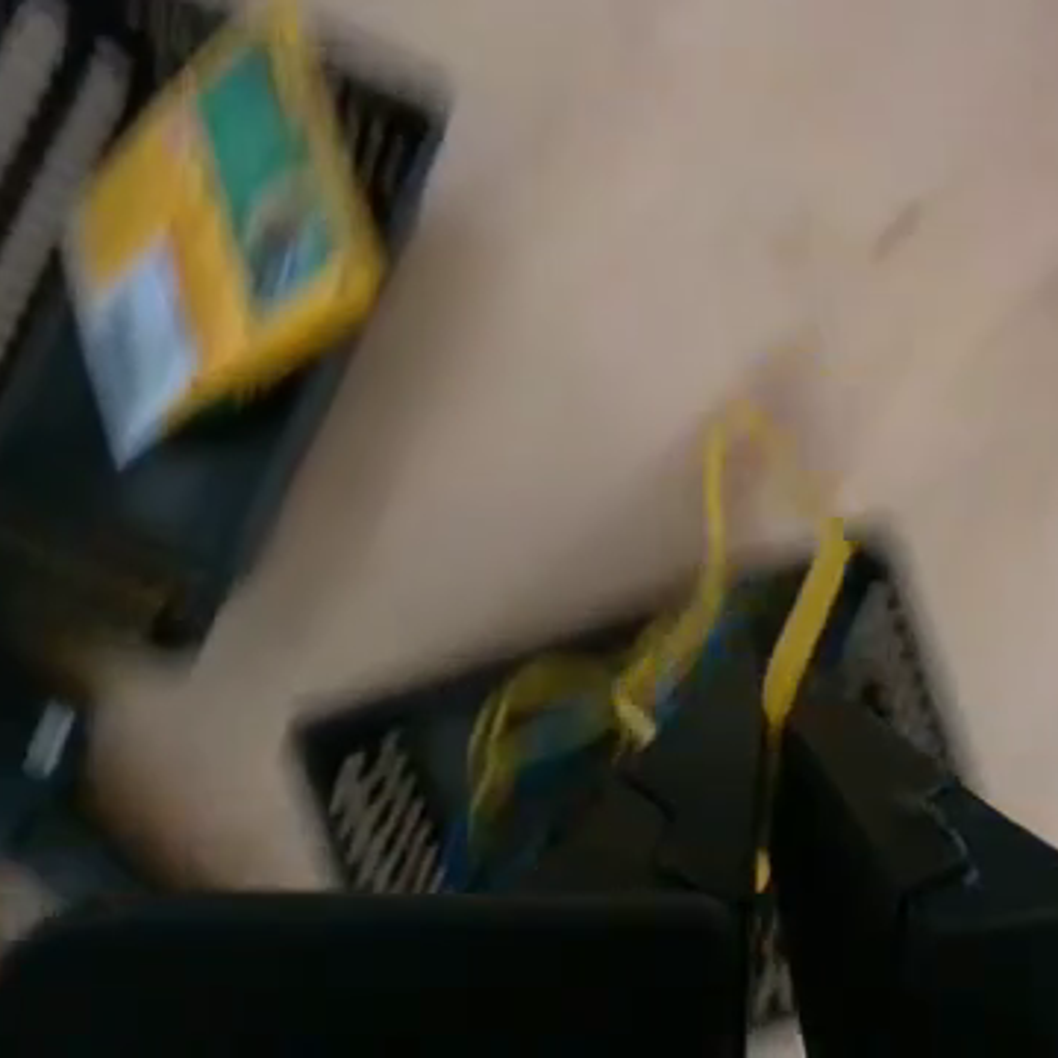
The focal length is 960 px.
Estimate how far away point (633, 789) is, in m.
0.073
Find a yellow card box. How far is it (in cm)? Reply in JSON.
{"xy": [221, 251], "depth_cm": 23.0}
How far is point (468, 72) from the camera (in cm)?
28.5
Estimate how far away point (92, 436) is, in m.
0.273
